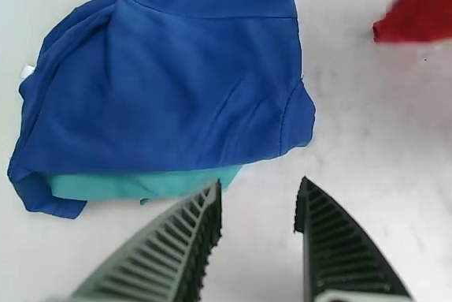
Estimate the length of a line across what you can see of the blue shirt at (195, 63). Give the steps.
True size ≈ 23.0 cm
Endpoints: (21, 97), (300, 43)
Size in the image = sqrt((300 - 21)^2 + (97 - 43)^2) = 284 px
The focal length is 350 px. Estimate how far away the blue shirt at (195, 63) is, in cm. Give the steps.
Depth = focal length * true size / size in the image = 350 * 23.0 / 284 = 28.3 cm
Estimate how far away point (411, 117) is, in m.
0.271
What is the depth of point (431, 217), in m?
0.267
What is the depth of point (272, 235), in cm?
29.3
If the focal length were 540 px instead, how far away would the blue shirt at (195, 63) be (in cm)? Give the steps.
Depth = focal length * true size / size in the image = 540 * 23.0 / 284 = 43.7 cm
